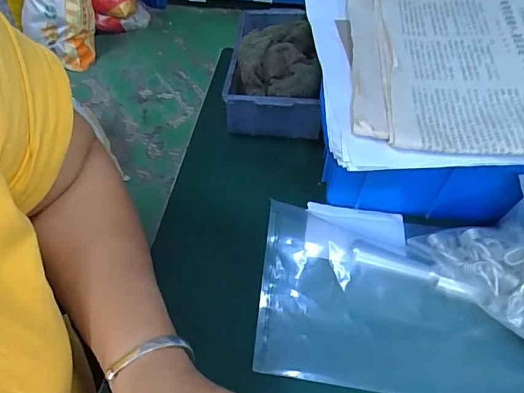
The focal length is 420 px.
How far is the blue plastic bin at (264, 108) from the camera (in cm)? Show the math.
Edge pixels: (272, 8), (272, 137)
True span ≈ 13.0 cm
Apparent span = 137 − 8 = 129 px
Depth = focal length × true span / apparent span = 420 × 13.0 / 129 = 42.3 cm
